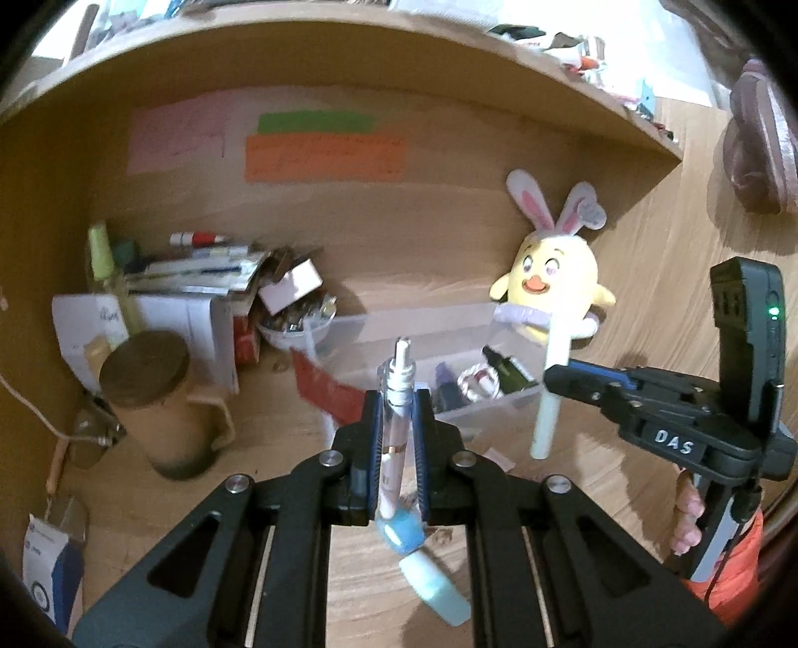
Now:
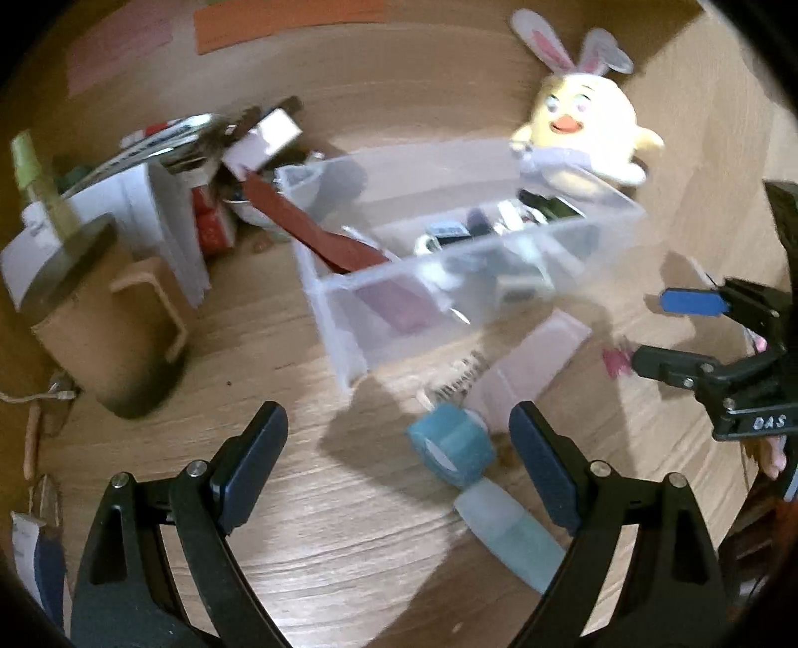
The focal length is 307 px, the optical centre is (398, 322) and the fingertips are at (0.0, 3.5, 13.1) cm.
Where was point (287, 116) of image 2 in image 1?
[313, 268]
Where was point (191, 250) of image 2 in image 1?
[230, 364]
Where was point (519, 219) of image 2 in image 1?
[478, 375]
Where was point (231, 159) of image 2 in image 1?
[266, 296]
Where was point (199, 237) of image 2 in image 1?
[235, 354]
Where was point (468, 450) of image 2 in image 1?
[410, 534]
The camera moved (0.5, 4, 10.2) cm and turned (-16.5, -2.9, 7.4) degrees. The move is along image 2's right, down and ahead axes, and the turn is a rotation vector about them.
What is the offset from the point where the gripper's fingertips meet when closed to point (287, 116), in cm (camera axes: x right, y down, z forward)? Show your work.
Same point in image 1: (313, 268)
Lens distortion: too large to triangulate
Depth by eye ≈ 22.0 cm
Right of the camera ≈ -10.2 cm
Down from the camera ≈ -18.7 cm
Offset = (right, down, depth) − fingertips = (-10.2, -18.7, 22.0) − (0.0, 3.5, 13.1) = (-10.2, -22.2, 8.9) cm
Is that point where the fingertips would close? no
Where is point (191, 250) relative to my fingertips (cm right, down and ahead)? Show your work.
Same point in image 1: (230, 364)
Lens distortion: too large to triangulate
Depth by eye ≈ 20.9 cm
Right of the camera ≈ -17.3 cm
Down from the camera ≈ -6.0 cm
Offset = (right, down, depth) − fingertips = (-17.3, -6.0, 20.9) − (0.0, 3.5, 13.1) = (-17.3, -9.5, 7.8) cm
Is that point where the fingertips would close? no
